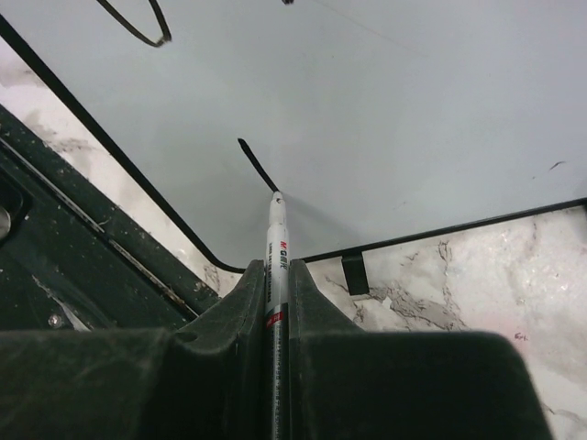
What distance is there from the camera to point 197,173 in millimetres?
172

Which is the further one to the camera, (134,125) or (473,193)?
(473,193)

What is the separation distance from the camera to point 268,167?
0.172m

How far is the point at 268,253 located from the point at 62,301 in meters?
0.242

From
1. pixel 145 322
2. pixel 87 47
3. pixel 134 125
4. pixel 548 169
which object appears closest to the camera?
pixel 87 47

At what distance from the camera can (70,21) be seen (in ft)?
0.391

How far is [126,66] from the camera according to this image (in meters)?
0.132

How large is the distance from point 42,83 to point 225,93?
10.67 inches

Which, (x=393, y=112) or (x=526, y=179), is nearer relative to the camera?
(x=393, y=112)

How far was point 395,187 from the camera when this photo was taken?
18.6 cm

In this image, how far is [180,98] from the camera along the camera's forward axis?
14.3 cm

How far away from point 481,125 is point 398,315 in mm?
133

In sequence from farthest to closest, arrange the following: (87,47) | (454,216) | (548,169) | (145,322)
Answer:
(145,322) → (454,216) → (548,169) → (87,47)

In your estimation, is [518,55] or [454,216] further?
[454,216]

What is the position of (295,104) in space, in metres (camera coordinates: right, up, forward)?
(0.000, 0.048, 0.148)

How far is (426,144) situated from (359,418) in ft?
0.505

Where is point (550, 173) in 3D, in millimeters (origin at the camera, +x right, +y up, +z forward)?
(132, 25, 184)

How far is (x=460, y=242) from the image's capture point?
23.3cm

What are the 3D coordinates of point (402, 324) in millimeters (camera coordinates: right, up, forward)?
(70, -68, 238)

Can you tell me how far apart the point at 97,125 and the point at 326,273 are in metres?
0.165

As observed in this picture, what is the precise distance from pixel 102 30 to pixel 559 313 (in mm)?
276

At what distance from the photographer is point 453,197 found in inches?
7.63

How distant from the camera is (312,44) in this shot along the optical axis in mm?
130
